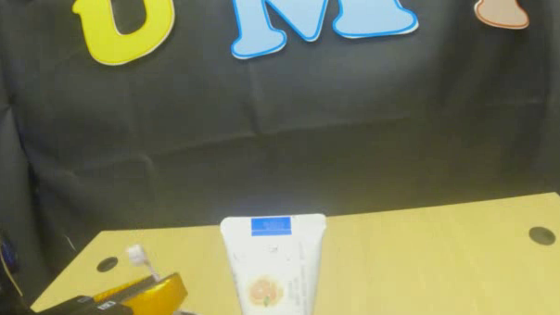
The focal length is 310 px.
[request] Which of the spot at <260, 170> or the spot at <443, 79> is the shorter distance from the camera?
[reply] the spot at <443, 79>
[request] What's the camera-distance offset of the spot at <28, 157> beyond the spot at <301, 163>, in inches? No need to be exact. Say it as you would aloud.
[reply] four inches
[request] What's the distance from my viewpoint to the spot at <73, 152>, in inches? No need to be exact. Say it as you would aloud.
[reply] twenty-seven inches
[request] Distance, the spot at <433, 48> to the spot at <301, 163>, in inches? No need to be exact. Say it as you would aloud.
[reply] fourteen inches
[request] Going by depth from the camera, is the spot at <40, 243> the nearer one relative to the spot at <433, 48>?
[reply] no
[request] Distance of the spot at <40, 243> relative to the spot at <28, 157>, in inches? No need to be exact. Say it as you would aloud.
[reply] twelve inches
